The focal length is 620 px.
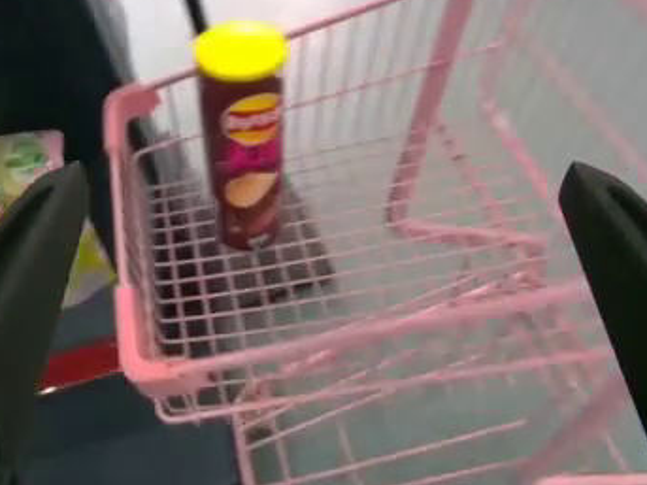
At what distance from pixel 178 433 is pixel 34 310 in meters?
0.945

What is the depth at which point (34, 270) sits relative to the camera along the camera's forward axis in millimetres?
96

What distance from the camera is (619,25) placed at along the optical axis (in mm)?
1688

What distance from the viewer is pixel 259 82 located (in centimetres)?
43.7

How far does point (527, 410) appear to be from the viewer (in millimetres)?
1054

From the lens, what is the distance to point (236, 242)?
0.570m

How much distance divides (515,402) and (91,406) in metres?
0.695

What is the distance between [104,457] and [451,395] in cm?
56.6

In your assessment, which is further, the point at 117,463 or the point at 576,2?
the point at 576,2

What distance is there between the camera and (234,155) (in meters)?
0.487

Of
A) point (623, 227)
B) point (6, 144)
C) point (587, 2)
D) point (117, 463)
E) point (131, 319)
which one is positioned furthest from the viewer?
point (587, 2)

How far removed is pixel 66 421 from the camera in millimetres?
1004

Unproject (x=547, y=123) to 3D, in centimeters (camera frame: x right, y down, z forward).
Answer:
(50.9, -27.2, 145.0)

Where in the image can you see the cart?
(464, 319)

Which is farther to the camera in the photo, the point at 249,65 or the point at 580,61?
the point at 580,61

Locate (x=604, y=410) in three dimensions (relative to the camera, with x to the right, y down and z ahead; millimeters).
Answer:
(214, 128, 506)

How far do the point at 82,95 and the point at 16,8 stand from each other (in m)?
0.130

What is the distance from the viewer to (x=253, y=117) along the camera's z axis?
46.1cm
